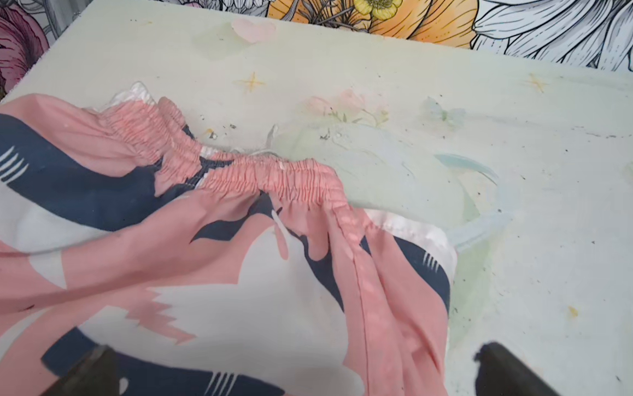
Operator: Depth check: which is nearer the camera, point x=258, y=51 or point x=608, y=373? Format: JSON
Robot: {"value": "point x=608, y=373"}
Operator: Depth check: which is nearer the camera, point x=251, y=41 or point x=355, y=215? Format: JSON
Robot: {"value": "point x=355, y=215"}
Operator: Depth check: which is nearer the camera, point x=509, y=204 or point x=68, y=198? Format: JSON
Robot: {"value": "point x=68, y=198"}
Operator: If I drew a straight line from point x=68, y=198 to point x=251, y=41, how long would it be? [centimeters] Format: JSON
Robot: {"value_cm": 29}
